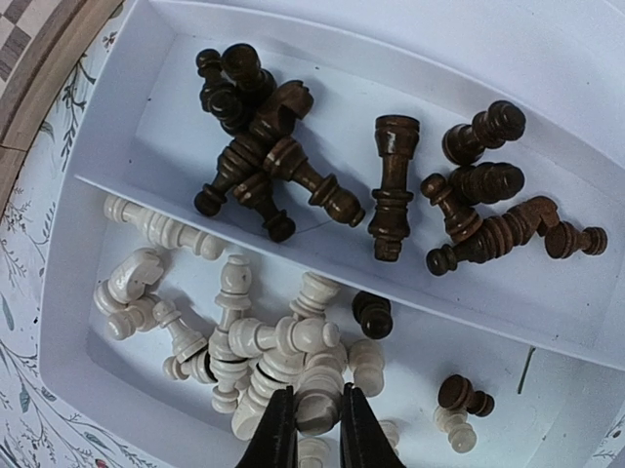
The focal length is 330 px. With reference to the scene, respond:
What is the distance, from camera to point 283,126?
0.122m

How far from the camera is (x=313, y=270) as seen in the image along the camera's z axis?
105 millimetres

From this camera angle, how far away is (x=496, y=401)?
0.131 m

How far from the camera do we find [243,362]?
124 mm

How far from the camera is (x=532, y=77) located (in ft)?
0.409

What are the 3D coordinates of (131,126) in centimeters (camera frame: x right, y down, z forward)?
(-8.4, -4.9, 13.3)

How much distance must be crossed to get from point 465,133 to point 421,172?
25 millimetres

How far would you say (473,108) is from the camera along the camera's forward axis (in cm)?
11.9

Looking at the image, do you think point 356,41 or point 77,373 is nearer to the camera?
point 356,41

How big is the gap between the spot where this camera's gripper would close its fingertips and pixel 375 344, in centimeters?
4.5

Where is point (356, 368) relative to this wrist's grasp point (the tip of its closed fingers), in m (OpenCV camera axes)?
(0.015, -0.001, 0.025)

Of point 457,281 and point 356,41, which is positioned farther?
point 457,281

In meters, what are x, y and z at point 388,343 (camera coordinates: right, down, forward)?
(0.031, 0.047, 0.133)

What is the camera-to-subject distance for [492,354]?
13.0cm

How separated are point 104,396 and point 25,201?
0.123 metres

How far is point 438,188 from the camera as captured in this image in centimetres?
12.0

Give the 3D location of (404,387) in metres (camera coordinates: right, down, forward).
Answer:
(0.040, 0.069, 0.133)

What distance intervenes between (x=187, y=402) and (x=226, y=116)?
0.430ft

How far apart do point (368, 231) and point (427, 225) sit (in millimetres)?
26

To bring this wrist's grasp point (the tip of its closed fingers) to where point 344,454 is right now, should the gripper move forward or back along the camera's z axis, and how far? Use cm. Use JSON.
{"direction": "back", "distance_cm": 3.4}

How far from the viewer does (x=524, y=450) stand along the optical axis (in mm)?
130

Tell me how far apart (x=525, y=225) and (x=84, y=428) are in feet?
0.867

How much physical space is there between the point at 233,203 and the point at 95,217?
6.8 cm

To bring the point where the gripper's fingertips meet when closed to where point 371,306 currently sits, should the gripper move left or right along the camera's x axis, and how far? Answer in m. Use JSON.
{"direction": "right", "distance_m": 0.019}

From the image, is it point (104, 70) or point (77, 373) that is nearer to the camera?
point (104, 70)
